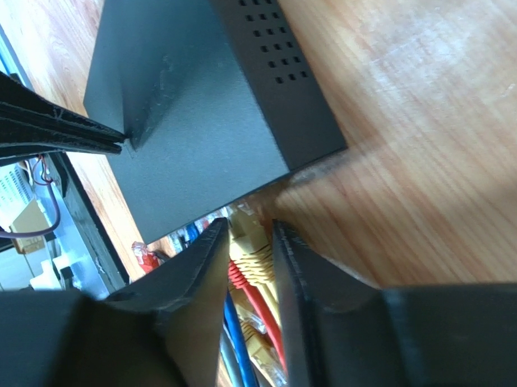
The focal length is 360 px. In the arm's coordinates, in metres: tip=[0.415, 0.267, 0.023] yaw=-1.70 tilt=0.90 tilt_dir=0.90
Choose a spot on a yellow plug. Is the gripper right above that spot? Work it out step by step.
Yellow plug: at (263, 359)
Going straight down, the gripper lands at: (254, 225)
Offset right in the picture: about 0.003 m
Offset up in the picture: about -0.080 m
Picture right, in the arm's axes = (cos(yaw), sin(yaw)) = (cos(-1.70), sin(-1.70)) = (-0.129, -0.992)
Picture up, in the arm's axes = (-sin(yaw), cos(yaw)) = (0.992, -0.129)
Move = offset right * picture right + offset up * picture up = 0.003 * (-0.129, -0.992) + (-0.080) * (0.992, -0.129) = (-0.080, 0.007) m
New position = tip + move = (0.415, 0.267) + (-0.080, 0.007) = (0.335, 0.274) m
Distance to move = sqrt((-0.080)^2 + 0.007^2) = 0.080 m
Lined up (within 0.02 m)? 0.080 >= 0.02, so no
